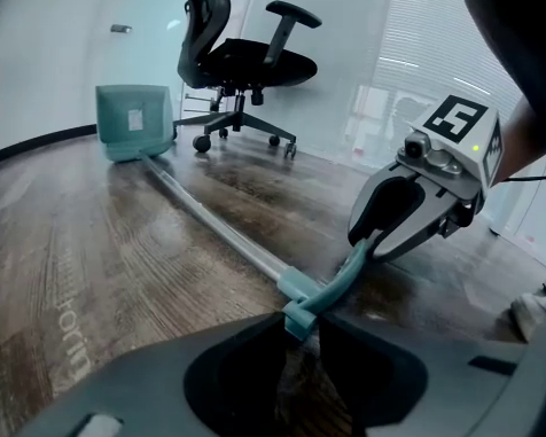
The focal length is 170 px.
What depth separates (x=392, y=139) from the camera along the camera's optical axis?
0.759 m

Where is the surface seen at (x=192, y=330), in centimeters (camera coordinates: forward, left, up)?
(10.1, 5.7, -7.5)

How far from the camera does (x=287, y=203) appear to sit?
1.007ft

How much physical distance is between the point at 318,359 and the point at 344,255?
12.9cm

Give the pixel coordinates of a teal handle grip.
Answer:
[325,288]

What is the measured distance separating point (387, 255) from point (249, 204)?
0.212 metres

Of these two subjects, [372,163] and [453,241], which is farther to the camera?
[372,163]

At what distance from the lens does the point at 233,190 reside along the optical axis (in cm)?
32.7

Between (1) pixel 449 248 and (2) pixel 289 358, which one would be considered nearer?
(2) pixel 289 358

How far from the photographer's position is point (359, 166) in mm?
910

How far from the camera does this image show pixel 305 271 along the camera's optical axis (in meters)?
0.165

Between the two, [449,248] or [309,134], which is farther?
[309,134]

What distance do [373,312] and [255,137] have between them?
1.550 m

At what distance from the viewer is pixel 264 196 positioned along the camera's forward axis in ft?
1.051

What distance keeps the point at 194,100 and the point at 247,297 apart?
9.482 feet

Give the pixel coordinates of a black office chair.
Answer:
(239,53)

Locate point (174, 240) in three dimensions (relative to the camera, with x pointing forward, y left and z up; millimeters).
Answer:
(182, 109, -23)

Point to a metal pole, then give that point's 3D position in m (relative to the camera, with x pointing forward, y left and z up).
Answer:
(217,228), at (0.194, 0.063, -0.011)

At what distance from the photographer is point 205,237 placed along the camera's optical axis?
7.54 inches

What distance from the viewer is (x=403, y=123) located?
699mm
